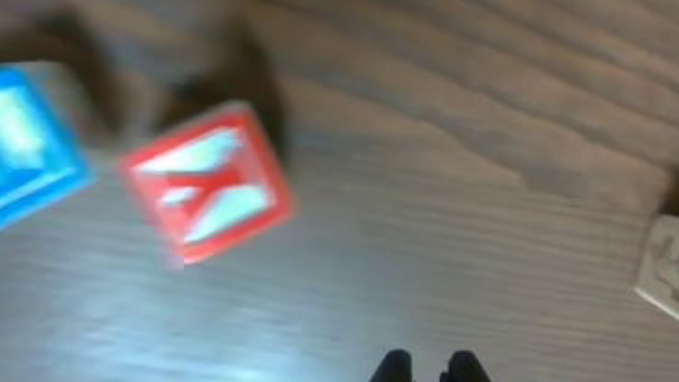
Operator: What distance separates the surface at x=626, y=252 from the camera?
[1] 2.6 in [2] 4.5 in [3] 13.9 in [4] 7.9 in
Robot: [4] 7.9 in
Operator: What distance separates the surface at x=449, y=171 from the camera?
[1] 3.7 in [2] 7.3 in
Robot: [2] 7.3 in
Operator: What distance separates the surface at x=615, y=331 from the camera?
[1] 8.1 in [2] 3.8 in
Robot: [1] 8.1 in
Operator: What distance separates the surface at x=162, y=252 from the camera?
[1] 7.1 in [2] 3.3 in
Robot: [1] 7.1 in
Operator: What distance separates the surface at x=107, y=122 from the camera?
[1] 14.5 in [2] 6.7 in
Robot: [2] 6.7 in
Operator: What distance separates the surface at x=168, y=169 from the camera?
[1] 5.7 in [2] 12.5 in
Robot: [1] 5.7 in
